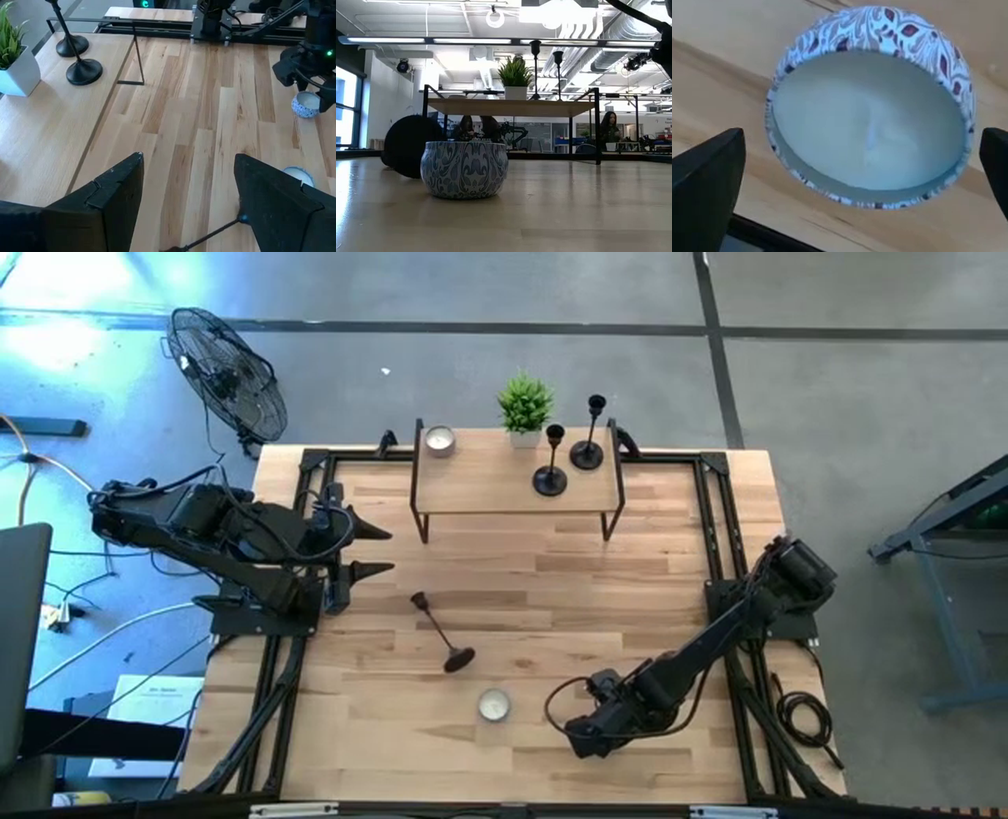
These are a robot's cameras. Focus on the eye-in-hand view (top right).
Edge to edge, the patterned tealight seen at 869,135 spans 2 in.
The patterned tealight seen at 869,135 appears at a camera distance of 4 in.
